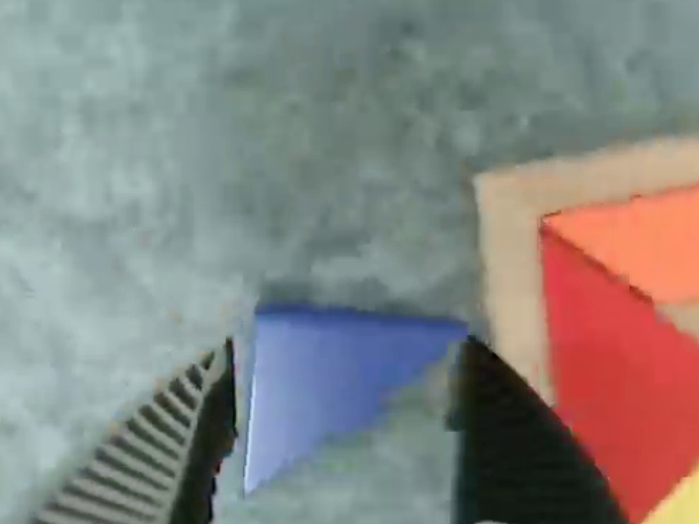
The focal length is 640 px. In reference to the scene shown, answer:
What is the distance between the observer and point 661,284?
134 millimetres

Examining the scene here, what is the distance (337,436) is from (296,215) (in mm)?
47

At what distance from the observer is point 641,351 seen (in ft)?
0.441

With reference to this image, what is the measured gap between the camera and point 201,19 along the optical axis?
4.71 inches

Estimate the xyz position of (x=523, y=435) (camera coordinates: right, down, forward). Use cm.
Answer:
(2.6, 2.6, 10.1)

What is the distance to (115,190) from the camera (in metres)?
0.127

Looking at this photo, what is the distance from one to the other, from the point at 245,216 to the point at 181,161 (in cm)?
1.7

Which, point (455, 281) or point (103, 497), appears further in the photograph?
point (455, 281)

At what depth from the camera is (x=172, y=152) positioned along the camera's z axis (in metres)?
0.125

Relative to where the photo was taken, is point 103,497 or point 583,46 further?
point 583,46

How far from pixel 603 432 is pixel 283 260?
75 millimetres

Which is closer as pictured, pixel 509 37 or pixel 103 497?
pixel 103 497

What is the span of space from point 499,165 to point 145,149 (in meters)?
0.070

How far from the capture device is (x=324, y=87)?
12.4 cm

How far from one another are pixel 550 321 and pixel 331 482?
0.187 feet

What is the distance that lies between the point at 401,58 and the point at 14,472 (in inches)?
5.02

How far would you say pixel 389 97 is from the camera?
0.125 metres

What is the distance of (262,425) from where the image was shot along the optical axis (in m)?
0.135

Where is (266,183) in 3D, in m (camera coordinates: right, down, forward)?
(-0.017, -0.016, 0.128)

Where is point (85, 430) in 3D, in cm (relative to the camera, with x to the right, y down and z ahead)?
(-6.1, 3.9, 14.5)

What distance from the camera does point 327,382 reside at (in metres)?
0.130
